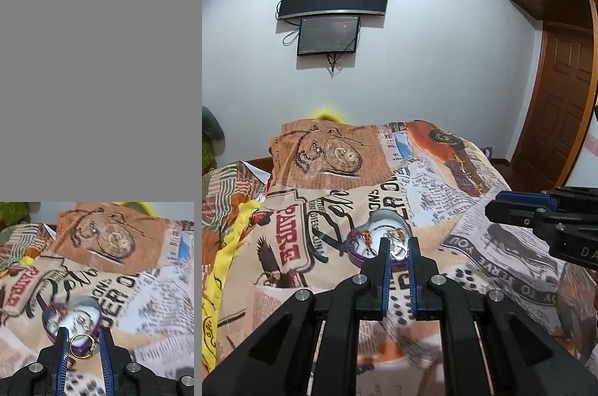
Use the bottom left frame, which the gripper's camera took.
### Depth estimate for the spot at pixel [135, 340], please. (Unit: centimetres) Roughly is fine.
Maybe 28 cm.

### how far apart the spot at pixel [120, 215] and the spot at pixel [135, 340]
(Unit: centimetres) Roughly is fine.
roughly 51 cm

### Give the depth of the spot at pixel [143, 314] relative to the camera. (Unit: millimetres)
Depth: 320 mm.

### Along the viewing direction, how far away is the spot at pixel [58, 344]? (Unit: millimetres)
Depth: 99 mm.

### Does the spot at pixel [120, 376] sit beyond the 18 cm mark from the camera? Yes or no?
no

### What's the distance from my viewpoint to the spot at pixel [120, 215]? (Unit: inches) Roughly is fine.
I'd say 24 in.

